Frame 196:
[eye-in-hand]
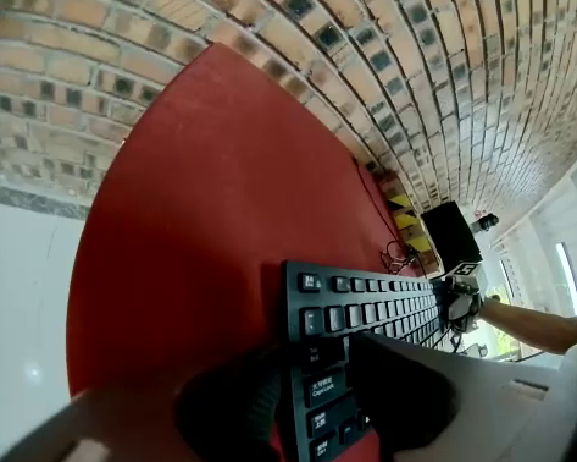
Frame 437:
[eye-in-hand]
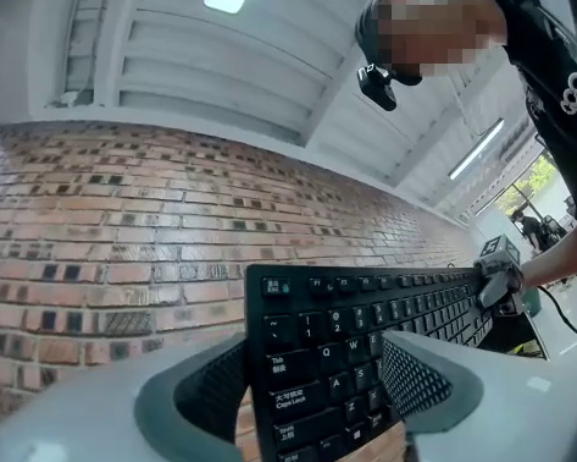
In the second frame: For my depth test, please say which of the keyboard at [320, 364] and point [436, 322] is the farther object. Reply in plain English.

Ranking the keyboard at [320, 364] and point [436, 322] by depth, the farther comes out as point [436, 322].

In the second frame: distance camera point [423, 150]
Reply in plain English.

From where the picture was taken, point [423, 150] is about 191.7 cm away.

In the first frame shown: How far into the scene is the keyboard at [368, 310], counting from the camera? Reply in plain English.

The scene depth at the keyboard at [368, 310] is 12.2 cm.

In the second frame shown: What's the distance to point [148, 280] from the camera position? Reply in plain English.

Point [148, 280] is at a depth of 40.2 cm.

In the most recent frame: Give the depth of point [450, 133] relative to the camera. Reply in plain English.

From where the picture was taken, point [450, 133] is about 180.0 cm away.

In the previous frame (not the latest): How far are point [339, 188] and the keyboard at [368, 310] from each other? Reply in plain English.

A straight line from point [339, 188] to the keyboard at [368, 310] would be 21.5 cm long.

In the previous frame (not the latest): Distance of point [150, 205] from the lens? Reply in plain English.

The picture puts point [150, 205] at a depth of 8.9 cm.

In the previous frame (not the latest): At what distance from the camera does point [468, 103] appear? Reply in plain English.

Judging by eye, point [468, 103] is 33.4 cm from the camera.

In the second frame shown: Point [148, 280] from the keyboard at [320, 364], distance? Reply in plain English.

The distance of point [148, 280] from the keyboard at [320, 364] is about 48.4 cm.

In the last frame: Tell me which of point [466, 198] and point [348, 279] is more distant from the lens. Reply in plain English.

Of point [466, 198] and point [348, 279], the one with the larger depth is point [466, 198].

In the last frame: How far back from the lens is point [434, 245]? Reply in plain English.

The estimated depth of point [434, 245] from the camera is 152.8 cm.

